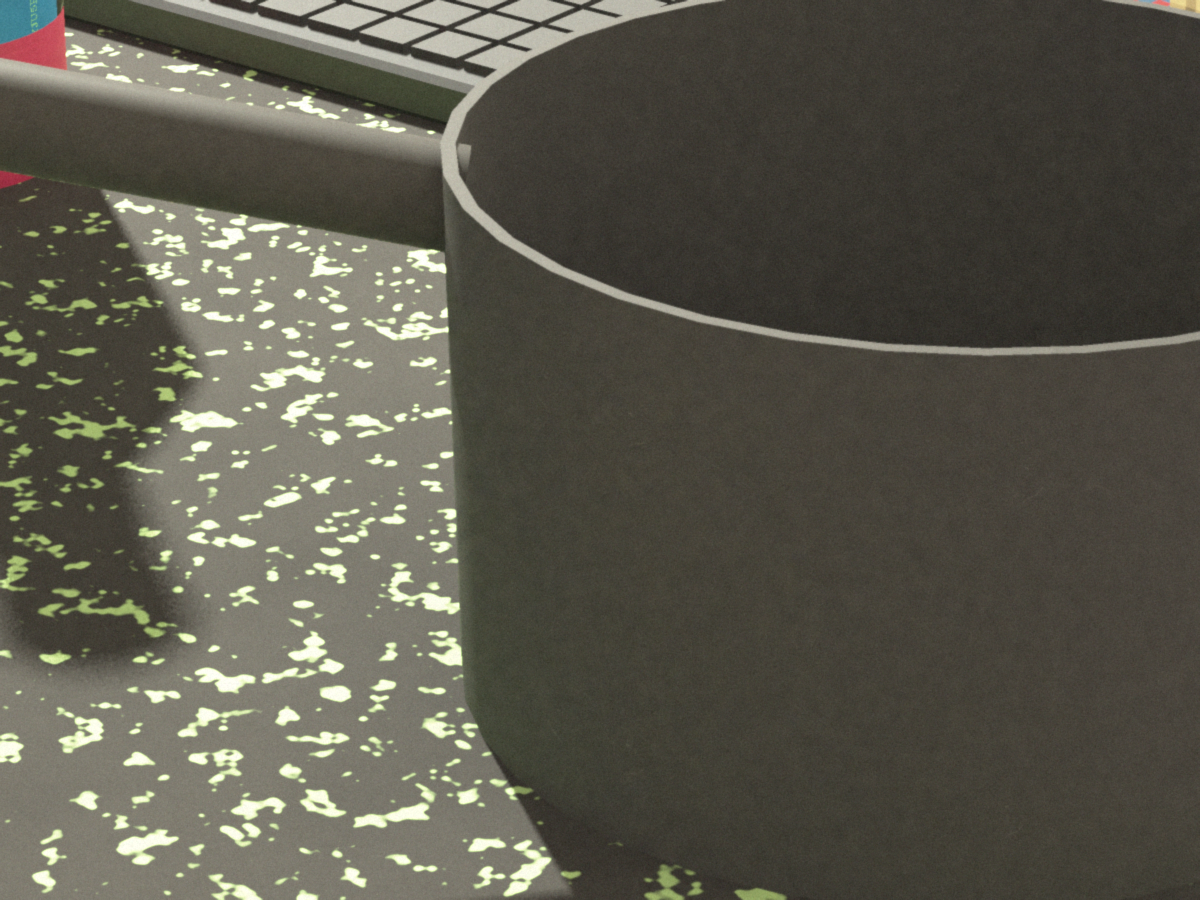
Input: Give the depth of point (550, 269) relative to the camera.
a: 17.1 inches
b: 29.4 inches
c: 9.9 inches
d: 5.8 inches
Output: b: 29.4 inches
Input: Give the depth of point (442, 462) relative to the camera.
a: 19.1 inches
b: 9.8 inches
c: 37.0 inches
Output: c: 37.0 inches
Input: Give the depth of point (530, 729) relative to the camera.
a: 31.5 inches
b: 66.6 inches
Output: a: 31.5 inches
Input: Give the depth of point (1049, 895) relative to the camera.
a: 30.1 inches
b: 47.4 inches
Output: a: 30.1 inches
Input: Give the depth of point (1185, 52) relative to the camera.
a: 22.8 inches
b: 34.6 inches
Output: b: 34.6 inches
